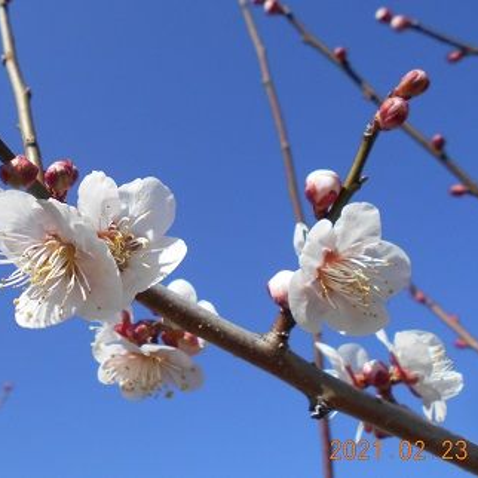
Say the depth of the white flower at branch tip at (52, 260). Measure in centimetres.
17.1 cm.
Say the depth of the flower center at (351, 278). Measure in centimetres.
18.0 cm.
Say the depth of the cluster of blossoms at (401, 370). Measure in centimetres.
21.3 cm.
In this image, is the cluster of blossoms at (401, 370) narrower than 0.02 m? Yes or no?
No.
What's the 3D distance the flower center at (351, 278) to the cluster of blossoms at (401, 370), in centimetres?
4.2 cm.
